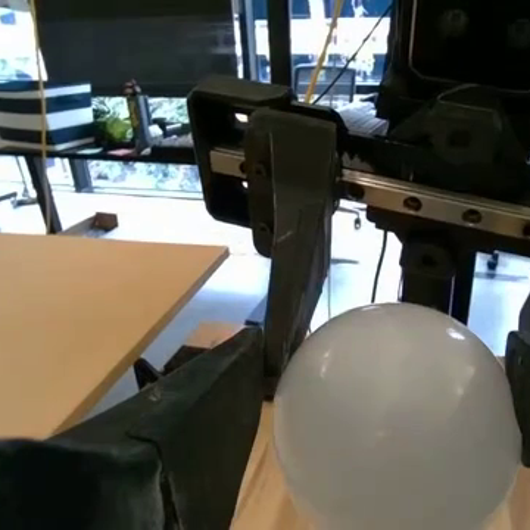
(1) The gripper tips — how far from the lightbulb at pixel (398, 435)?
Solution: 1.9 cm
